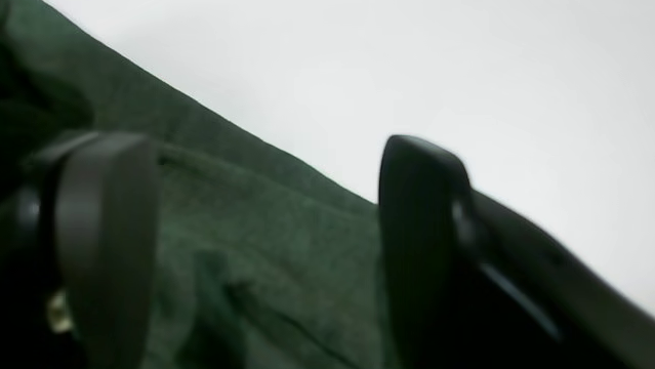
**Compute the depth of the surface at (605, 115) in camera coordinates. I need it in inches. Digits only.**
7.9

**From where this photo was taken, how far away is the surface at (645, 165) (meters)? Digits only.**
0.194

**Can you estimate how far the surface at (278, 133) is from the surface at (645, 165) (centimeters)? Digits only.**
13.1

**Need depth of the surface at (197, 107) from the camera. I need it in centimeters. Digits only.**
23.7

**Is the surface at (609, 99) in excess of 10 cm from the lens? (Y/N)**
Y

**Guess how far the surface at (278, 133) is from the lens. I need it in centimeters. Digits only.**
22.7

